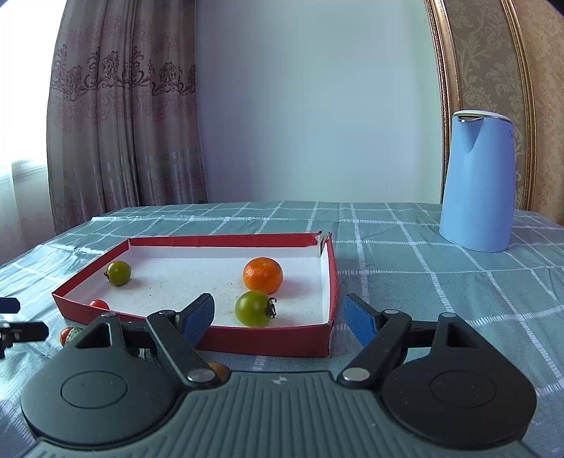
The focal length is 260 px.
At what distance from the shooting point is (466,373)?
1.86 inches

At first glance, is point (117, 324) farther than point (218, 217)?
No

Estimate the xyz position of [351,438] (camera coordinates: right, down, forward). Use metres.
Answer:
(0.014, 0.038, 0.037)

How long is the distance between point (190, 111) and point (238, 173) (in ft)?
1.527

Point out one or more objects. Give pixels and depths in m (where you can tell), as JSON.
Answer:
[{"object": "orange mandarin", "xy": [263, 276], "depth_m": 0.273}, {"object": "red shallow box", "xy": [268, 344], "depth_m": 0.190}, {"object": "light blue kettle", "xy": [476, 181], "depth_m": 0.329}, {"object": "small red tomato", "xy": [99, 304]}]

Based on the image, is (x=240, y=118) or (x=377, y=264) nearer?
(x=377, y=264)

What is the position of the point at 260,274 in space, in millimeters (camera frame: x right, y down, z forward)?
(-19, 42, 274)

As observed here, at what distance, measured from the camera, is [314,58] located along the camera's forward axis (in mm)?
971

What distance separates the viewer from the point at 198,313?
0.358 feet

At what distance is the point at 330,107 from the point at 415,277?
945 millimetres

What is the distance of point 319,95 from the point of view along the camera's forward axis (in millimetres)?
1026

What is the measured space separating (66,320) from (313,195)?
1.088 meters

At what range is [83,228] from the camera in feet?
1.977

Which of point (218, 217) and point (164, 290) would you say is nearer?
point (164, 290)

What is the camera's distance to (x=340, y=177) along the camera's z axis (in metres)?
1.108

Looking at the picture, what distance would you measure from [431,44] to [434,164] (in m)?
0.510

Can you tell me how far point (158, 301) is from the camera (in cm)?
27.5

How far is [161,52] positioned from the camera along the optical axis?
104.2 centimetres
